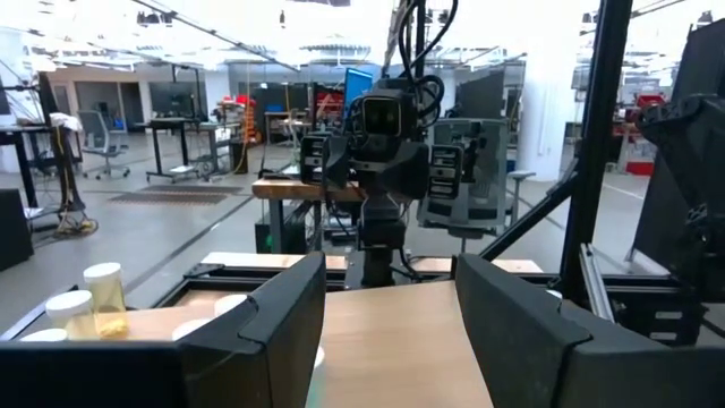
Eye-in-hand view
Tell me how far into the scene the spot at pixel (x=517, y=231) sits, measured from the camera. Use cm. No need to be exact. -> 64 cm
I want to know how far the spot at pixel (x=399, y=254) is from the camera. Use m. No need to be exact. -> 0.73 m
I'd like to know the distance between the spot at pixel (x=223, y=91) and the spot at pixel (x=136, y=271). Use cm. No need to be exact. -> 328 cm
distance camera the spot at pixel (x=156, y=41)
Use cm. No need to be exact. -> 471 cm
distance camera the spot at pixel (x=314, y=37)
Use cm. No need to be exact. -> 493 cm
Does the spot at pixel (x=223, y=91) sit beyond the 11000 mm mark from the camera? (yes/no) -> No
